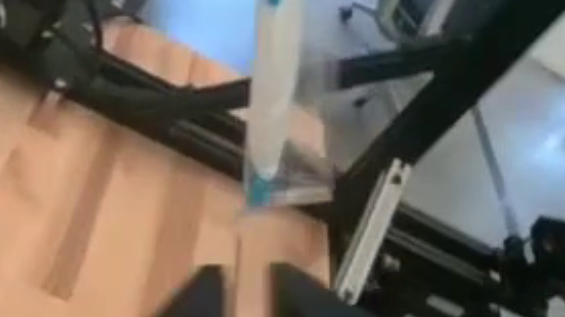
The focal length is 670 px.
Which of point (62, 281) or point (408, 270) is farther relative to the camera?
point (408, 270)

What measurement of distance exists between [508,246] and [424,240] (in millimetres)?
116

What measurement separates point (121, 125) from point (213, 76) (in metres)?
0.181

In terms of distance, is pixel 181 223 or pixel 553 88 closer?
pixel 181 223

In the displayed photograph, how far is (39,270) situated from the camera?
46.8cm

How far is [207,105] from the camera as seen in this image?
0.622 m

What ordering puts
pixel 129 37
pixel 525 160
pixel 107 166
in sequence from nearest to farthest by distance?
1. pixel 107 166
2. pixel 129 37
3. pixel 525 160

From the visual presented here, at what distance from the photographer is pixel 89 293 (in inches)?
18.91

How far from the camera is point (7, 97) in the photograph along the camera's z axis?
0.570 m

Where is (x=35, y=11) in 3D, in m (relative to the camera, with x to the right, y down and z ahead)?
(-0.219, -0.131, 0.567)

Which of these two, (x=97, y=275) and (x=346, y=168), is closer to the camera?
(x=97, y=275)

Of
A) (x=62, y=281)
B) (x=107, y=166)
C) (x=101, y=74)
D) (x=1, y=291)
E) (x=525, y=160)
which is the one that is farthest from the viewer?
(x=525, y=160)

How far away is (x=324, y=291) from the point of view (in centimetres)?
9.5

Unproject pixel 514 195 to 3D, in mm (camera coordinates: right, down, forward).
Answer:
(1021, 167, 3116)

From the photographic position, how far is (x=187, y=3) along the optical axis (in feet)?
8.558

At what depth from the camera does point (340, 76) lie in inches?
23.68

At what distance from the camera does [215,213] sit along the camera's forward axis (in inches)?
24.43

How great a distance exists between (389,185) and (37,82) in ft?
1.141

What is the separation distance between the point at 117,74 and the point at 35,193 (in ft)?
0.604

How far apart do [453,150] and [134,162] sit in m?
2.638

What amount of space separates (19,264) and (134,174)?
15.6 centimetres

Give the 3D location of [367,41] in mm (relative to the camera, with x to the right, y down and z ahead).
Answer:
(385, -546, 3209)

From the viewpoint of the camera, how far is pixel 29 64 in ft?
1.927
